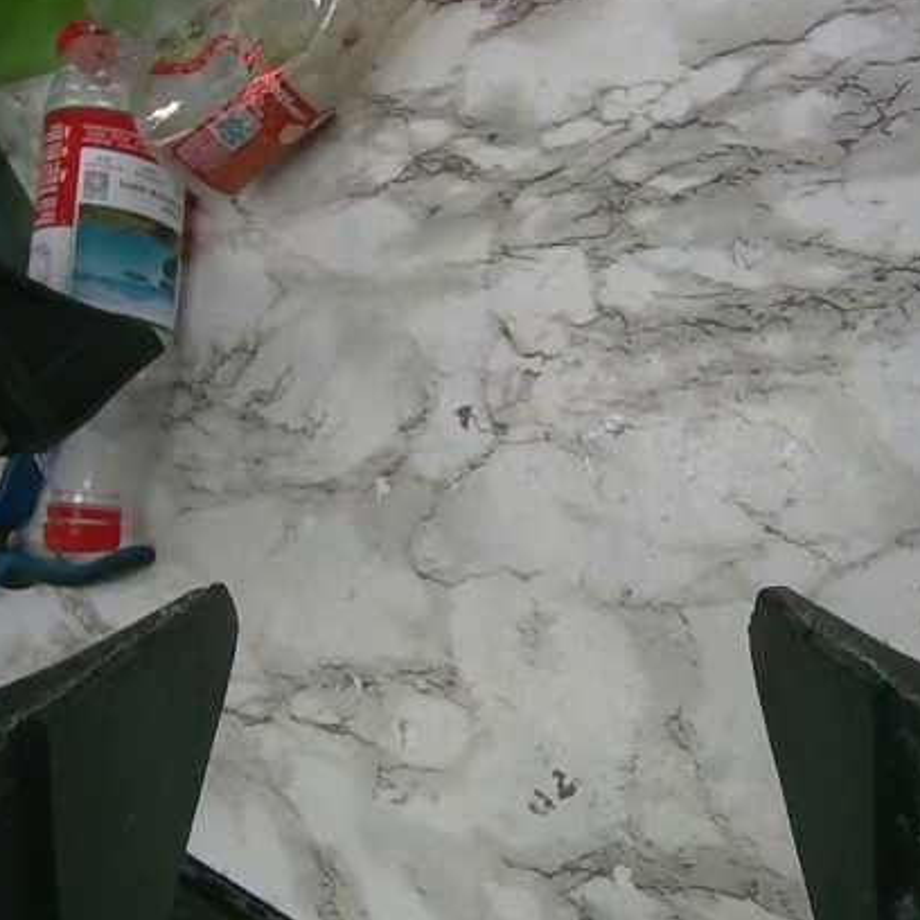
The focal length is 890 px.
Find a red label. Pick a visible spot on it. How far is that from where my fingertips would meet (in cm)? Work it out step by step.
Where the fingertips would meet: pixel (488, 612), depth ≈ 14.9 cm
Red label: pixel (269, 118), depth ≈ 35.1 cm
Ahead = object depth - fingertip depth = 35.1 - 14.9 = 20.2 cm
Right of the fingertips ≈ -9.6 cm
Down from the fingertips ≈ -17.0 cm
Total distance = sqrt(ahead^2 + right^2 + down^2) = sqrt(20.2^2 + (-9.6)^2 + (-17.0)^2) = 28.1 cm
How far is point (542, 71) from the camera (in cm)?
33.0
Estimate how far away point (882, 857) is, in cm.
9.5
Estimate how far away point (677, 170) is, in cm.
29.7
